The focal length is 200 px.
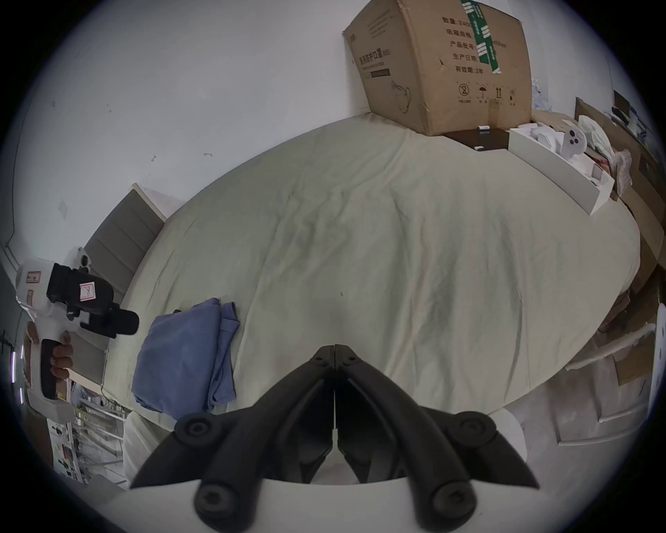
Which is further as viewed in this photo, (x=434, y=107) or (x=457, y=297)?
(x=434, y=107)

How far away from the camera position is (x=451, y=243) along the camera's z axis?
227mm

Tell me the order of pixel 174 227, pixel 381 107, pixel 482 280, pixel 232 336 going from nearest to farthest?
pixel 482 280 → pixel 232 336 → pixel 381 107 → pixel 174 227

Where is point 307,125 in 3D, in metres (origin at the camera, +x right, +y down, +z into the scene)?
(-0.133, -0.753, 0.870)

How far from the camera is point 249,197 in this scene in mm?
539

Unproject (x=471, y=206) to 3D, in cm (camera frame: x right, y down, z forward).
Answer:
(21.9, -9.6, 25.2)

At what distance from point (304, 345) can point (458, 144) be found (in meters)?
0.57

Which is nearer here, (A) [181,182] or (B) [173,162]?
(B) [173,162]

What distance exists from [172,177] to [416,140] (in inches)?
53.05

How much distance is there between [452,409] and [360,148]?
603 mm

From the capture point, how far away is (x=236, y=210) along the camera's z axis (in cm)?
51.8

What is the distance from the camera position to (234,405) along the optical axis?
189 mm

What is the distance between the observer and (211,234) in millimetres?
492

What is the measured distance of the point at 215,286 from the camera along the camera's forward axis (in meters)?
0.34

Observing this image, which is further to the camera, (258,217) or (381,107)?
(381,107)

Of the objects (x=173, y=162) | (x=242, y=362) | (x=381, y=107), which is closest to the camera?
(x=242, y=362)

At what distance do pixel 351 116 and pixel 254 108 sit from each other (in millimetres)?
519

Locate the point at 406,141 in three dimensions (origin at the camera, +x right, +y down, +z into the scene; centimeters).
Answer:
(20.6, -35.3, 45.6)

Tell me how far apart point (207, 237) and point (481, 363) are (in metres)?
0.64

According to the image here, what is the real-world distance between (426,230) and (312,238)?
177mm

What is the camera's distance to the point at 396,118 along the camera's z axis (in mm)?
589

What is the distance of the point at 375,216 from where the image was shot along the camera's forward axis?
303 mm

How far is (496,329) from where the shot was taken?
150mm
